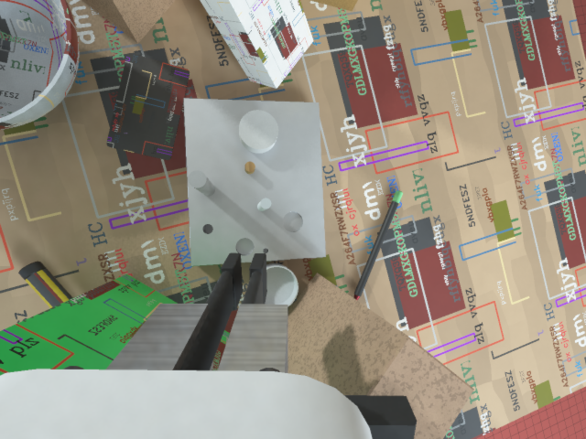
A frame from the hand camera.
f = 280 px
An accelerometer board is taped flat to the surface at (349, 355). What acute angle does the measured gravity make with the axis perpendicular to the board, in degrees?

90 degrees

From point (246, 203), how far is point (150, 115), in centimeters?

12 cm

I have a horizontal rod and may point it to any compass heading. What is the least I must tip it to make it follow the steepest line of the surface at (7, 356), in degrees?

90 degrees

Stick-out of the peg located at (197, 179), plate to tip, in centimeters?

6 cm

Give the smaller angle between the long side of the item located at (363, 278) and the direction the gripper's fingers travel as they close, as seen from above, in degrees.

66 degrees

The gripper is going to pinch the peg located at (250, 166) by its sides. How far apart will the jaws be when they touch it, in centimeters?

1 cm

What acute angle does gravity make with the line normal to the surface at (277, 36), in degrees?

51 degrees

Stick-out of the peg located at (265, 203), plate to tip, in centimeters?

5 cm

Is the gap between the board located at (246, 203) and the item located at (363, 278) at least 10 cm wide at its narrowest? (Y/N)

N

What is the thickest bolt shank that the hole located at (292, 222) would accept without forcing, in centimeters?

2 cm

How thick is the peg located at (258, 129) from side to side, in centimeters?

3 cm

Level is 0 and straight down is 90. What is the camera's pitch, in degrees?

80 degrees

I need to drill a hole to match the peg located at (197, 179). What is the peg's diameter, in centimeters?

1 cm

